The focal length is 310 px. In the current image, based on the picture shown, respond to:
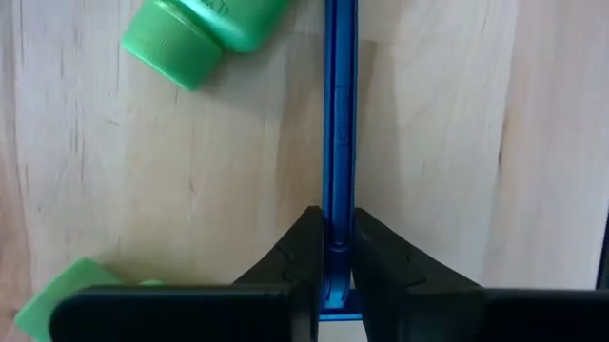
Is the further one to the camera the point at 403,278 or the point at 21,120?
the point at 21,120

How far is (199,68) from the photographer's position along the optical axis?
0.086 m

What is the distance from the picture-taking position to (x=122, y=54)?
0.091 meters

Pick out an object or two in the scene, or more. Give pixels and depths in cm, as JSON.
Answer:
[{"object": "thin blue razor handle", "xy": [339, 123], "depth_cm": 9.3}]

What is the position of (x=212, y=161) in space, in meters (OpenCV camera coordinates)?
(-0.030, -0.004, 0.098)

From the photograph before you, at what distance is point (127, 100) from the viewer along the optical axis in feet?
0.304

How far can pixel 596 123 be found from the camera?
11.2cm

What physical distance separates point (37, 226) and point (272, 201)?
0.238ft

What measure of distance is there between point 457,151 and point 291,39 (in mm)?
68

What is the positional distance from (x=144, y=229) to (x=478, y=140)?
0.382 feet

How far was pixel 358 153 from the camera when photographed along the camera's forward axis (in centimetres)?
10.3

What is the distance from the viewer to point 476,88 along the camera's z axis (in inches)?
4.15

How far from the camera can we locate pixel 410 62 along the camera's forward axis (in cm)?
10.2

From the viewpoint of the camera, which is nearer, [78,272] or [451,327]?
[451,327]

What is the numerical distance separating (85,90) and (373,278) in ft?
0.321

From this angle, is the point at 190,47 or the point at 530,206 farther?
the point at 530,206

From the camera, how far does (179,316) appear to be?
0.113ft

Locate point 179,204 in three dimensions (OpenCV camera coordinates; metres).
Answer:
(-0.041, 0.010, 0.098)
